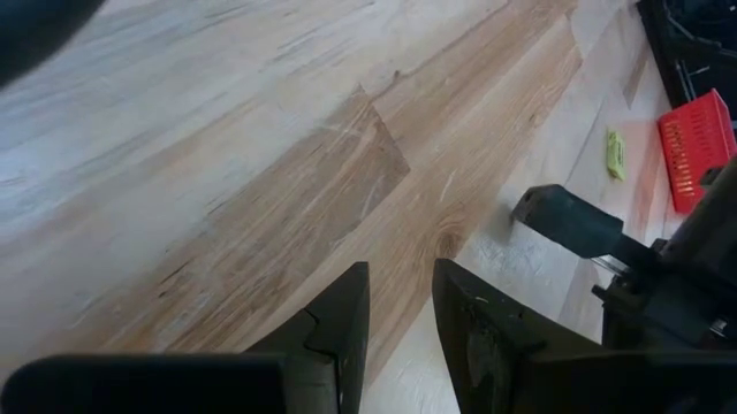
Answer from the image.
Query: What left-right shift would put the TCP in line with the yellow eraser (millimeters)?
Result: Right by 205 millimetres
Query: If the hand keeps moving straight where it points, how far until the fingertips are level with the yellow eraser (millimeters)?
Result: 232 millimetres
